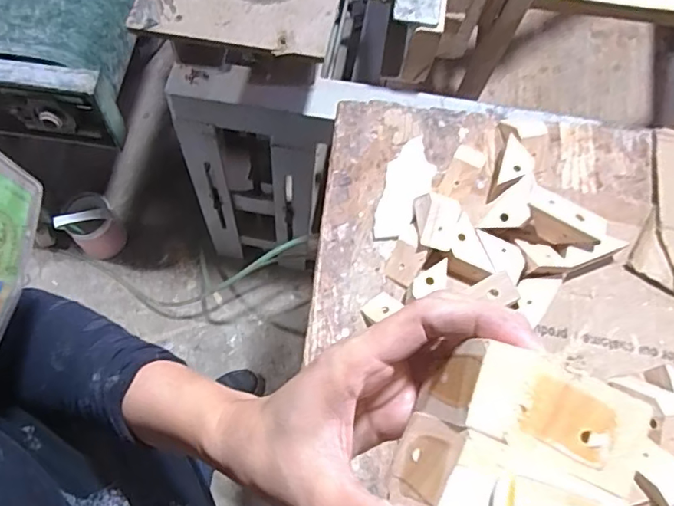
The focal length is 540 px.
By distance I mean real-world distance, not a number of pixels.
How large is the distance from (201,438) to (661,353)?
55.1cm

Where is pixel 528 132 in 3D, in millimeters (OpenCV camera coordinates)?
(226, -147, 692)

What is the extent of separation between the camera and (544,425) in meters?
0.206

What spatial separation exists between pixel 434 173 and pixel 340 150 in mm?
120

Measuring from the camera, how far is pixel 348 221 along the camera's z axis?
0.663 metres

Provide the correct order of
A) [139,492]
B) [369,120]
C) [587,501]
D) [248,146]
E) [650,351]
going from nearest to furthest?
1. [587,501]
2. [139,492]
3. [650,351]
4. [369,120]
5. [248,146]

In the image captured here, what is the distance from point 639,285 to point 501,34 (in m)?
0.464

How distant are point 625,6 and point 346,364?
0.959m

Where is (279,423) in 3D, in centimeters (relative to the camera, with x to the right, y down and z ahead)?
(-2.8, 7.7, 24.4)

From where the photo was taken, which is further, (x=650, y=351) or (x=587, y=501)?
(x=650, y=351)

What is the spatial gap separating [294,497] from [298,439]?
2.3 centimetres

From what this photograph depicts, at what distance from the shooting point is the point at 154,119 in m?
1.568

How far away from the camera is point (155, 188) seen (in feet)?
4.777

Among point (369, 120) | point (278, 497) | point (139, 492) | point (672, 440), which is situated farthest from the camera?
point (369, 120)

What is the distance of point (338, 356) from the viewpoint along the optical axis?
0.779ft

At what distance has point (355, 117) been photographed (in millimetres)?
720

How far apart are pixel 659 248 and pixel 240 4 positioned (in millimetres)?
599

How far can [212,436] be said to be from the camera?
0.874 ft

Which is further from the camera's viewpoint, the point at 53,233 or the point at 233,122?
the point at 53,233

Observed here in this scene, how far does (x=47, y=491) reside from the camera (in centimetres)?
22.1

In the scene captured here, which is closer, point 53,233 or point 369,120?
point 369,120

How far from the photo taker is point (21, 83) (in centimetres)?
81.5

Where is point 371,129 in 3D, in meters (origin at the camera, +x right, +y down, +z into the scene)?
(0.040, -0.162, 0.716)
